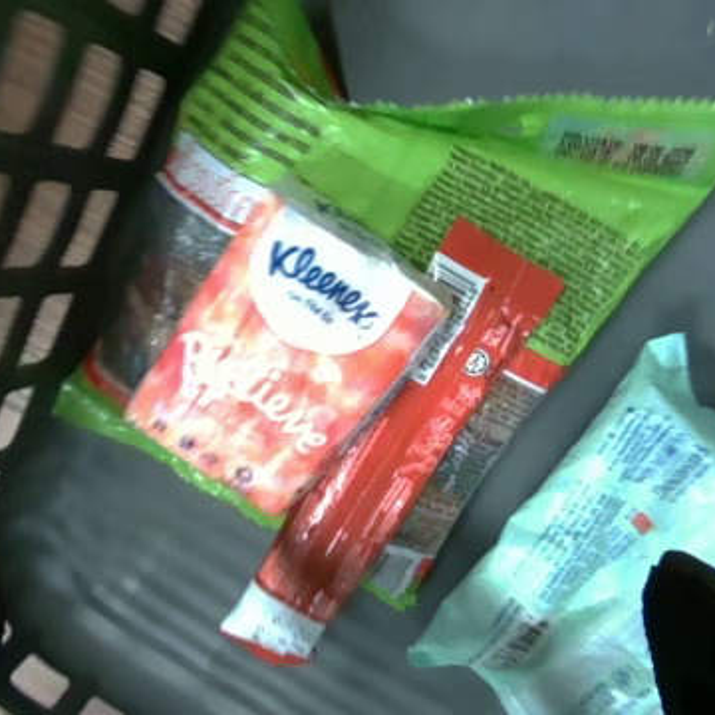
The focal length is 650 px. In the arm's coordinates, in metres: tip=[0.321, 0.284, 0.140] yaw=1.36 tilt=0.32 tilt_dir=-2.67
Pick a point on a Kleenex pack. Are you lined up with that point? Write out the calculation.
Kleenex pack: at (288, 338)
Going straight down, the gripper lands at: (390, 419)
Offset right in the image: about -0.021 m
Offset up in the image: about 0.026 m
Image right, in the arm's axes = (cos(yaw), sin(yaw)) = (cos(1.36), sin(1.36)) = (0.209, 0.978)
Image up, in the arm's axes = (-sin(yaw), cos(yaw)) = (-0.978, 0.209)
Move = offset right * image right + offset up * image up = -0.021 * (0.209, 0.978) + 0.026 * (-0.978, 0.209) = (-0.030, -0.015) m
Target = tip + move = (0.321, 0.284) + (-0.030, -0.015) = (0.291, 0.269) m
Length of the move = sqrt((-0.030)^2 + (-0.015)^2) = 0.034 m
Lined up (within 0.02 m)? 0.034 >= 0.02, so no
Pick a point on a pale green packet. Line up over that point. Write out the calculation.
Pale green packet: at (644, 537)
Going straight down, the gripper lands at: (390, 419)
Offset right in the image: about 0.072 m
Offset up in the image: about -0.034 m
Image right, in the arm's axes = (cos(yaw), sin(yaw)) = (cos(1.36), sin(1.36)) = (0.209, 0.978)
Image up, in the arm's axes = (-sin(yaw), cos(yaw)) = (-0.978, 0.209)
Move = offset right * image right + offset up * image up = 0.072 * (0.209, 0.978) + (-0.034) * (-0.978, 0.209) = (0.048, 0.063) m
Target = tip + move = (0.321, 0.284) + (0.048, 0.063) = (0.369, 0.347) m
Length of the move = sqrt(0.048^2 + 0.063^2) = 0.079 m
Lined up to begin with (within 0.02 m)? 0.079 >= 0.02, so no
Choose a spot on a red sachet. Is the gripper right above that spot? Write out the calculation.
Red sachet: at (376, 467)
Going straight down, the gripper lands at: (390, 419)
Offset right in the image: about -0.004 m
Offset up in the image: about -0.015 m
Image right, in the arm's axes = (cos(yaw), sin(yaw)) = (cos(1.36), sin(1.36)) = (0.209, 0.978)
Image up, in the arm's axes = (-sin(yaw), cos(yaw)) = (-0.978, 0.209)
Move = offset right * image right + offset up * image up = -0.004 * (0.209, 0.978) + (-0.015) * (-0.978, 0.209) = (0.014, -0.007) m
Target = tip + move = (0.321, 0.284) + (0.014, -0.007) = (0.335, 0.277) m
Length of the move = sqrt(0.014^2 + (-0.007)^2) = 0.016 m
Lined up (within 0.02 m)? 0.016 < 0.02, so yes
